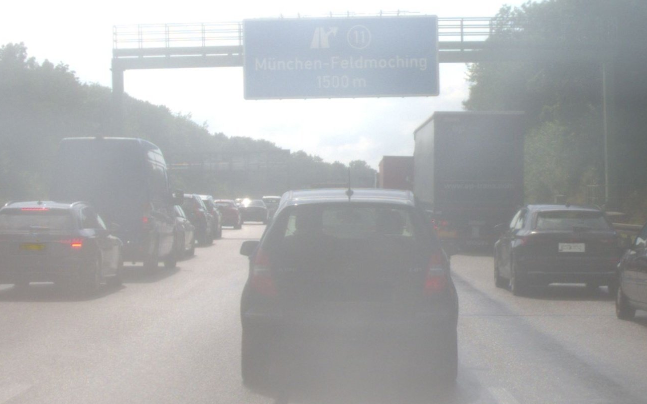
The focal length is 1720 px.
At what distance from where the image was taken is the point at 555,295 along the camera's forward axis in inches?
1019

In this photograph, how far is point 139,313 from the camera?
22404mm

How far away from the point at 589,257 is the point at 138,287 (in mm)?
7724

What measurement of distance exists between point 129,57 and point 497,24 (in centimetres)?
1515

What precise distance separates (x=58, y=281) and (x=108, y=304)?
0.81 m

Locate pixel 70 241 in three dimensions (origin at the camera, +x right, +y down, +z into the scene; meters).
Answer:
(-3.73, 0.58, 25.43)

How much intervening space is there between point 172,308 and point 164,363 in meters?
7.83

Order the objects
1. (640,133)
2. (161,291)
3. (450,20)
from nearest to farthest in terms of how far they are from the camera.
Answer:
(161,291), (450,20), (640,133)

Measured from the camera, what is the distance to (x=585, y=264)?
25714 mm

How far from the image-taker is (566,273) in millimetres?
25704

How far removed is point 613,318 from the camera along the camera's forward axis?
2179 cm

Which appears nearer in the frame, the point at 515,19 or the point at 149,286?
the point at 149,286

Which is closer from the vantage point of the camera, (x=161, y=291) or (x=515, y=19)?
(x=161, y=291)

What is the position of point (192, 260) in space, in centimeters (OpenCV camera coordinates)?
(-285, 127, 3754)

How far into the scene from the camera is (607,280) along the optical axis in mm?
25792

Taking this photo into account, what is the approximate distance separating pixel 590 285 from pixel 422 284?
42.7 feet

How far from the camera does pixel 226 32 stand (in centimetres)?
7048

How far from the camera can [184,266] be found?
32.7m

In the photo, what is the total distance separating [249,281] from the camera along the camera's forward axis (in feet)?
43.7

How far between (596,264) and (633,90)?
55.3m

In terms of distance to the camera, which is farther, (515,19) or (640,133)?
(640,133)

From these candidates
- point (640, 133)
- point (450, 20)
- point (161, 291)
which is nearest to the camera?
point (161, 291)

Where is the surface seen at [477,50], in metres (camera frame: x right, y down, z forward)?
(6.28, -6.13, 70.30)
